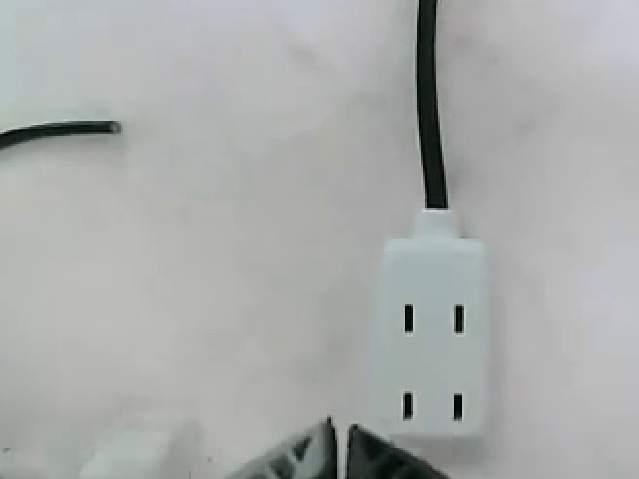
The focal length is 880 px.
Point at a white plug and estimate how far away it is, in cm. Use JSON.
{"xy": [431, 331], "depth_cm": 21.2}
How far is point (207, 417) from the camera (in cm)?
22.9
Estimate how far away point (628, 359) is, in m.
0.216
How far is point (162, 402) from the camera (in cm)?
22.9
